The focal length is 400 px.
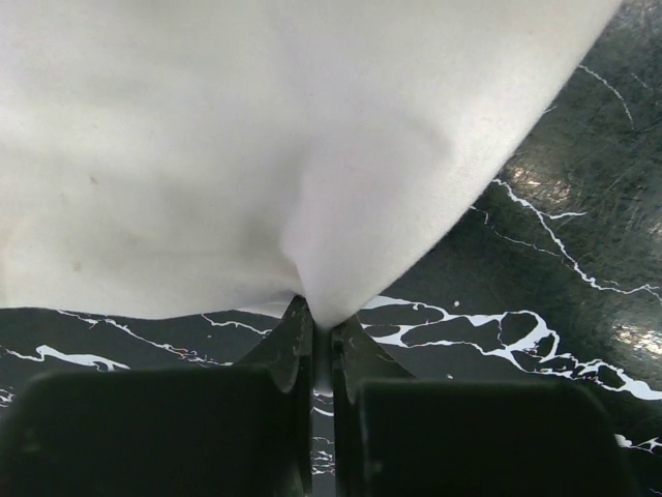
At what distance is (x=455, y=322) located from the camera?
0.151 metres

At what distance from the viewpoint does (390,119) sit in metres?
0.107

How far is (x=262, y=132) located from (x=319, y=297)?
53 mm

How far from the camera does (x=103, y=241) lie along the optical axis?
0.449 feet

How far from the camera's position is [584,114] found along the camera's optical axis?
107 mm

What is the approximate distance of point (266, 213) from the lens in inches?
5.00

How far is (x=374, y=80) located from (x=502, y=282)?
0.081 metres

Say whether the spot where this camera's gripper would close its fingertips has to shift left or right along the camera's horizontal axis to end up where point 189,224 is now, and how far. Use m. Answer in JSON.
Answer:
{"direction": "left", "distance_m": 0.044}

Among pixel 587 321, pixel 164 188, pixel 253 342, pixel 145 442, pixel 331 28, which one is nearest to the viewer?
pixel 145 442

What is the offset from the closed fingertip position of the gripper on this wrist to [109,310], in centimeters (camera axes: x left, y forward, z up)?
(8.4, 0.4, -0.3)

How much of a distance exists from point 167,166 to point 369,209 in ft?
0.203

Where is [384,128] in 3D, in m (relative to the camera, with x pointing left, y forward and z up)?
(-0.014, 0.108, 0.033)

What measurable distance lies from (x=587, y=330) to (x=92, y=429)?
161mm

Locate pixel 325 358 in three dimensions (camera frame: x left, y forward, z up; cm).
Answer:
(0.2, 12.0, -3.2)

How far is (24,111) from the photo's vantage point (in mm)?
117

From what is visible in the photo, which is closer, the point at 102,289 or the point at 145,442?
the point at 145,442

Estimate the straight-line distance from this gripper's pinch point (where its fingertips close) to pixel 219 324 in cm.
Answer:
4.9

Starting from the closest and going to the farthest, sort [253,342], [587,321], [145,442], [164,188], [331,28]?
[145,442], [331,28], [164,188], [587,321], [253,342]

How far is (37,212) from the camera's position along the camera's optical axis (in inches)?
5.30

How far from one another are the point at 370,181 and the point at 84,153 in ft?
0.286

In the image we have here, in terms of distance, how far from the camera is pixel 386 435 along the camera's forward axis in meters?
0.040

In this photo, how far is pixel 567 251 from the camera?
12.9 centimetres

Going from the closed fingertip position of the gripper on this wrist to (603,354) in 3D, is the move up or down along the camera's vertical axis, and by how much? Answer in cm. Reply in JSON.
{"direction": "down", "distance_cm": 2.0}

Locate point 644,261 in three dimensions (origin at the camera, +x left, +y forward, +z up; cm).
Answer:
(-10.1, 12.8, -0.3)

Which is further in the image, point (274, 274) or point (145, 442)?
point (274, 274)

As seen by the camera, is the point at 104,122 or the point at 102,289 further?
the point at 102,289
